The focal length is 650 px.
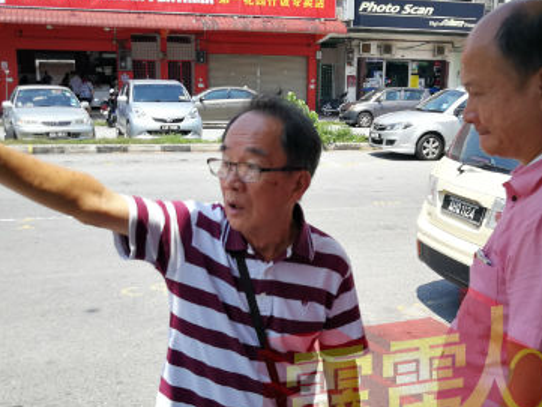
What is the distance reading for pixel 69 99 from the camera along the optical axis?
48.8 ft

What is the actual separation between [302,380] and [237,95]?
18.9 meters

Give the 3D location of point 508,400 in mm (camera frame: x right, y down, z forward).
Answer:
(474, 393, 1254)

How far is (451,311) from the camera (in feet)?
16.5

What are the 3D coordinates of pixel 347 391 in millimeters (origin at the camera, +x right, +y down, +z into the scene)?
(208, 509, 1717)

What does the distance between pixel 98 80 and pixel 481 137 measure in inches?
997

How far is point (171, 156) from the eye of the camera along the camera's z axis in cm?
1281

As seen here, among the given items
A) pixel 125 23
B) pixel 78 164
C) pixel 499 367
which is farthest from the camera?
pixel 125 23

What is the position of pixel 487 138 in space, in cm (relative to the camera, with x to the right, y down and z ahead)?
(47, -14, 139)

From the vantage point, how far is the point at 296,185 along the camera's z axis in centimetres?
162

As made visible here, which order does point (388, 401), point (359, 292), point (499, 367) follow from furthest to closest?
point (359, 292) → point (388, 401) → point (499, 367)

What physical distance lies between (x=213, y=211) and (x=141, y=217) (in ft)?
0.68

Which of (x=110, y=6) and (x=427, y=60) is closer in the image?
(x=110, y=6)

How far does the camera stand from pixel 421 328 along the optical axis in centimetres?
467

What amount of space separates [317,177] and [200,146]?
3745 mm

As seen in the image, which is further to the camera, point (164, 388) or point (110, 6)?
point (110, 6)

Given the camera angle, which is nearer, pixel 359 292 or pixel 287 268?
pixel 287 268

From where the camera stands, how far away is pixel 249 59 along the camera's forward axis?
25643mm

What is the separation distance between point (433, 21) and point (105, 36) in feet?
41.0

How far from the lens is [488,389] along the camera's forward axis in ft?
4.48

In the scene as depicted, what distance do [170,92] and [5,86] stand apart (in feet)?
35.2

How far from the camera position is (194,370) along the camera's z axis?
1596 millimetres

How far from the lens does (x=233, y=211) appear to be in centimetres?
156
